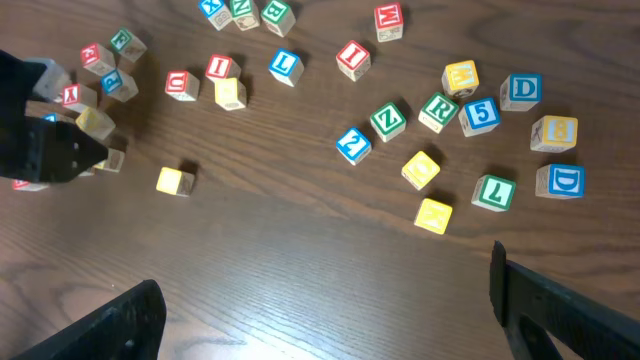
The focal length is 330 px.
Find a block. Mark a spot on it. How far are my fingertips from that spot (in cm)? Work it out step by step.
Where the fingertips would meet: at (316, 297), depth ≈ 9.5 cm
Block: at (554, 129), depth ≈ 32.8 cm
Forward = object depth − fingertip depth = 32.8 − 9.5 = 23.3 cm
Right of the fingertips ≈ 24.3 cm
Down from the fingertips ≈ -8.5 cm
Total distance = √(forward² + right² + down²) = √(23.3² + 24.3² + (-8.5)²) = 34.7 cm
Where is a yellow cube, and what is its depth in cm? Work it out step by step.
Location: (434, 213)
Opposite edges: (419, 210), (448, 221)
Size in the image = √((448 − 419)² + (221 − 210)²) = 31 px
Actual size ≈ 3.1 cm
Depth = focal length × actual size / size in the image = 330 × 3.1 / 31 = 33.0 cm
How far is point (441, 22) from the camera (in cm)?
39.9
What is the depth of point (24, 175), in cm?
32.7
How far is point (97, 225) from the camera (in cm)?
46.1
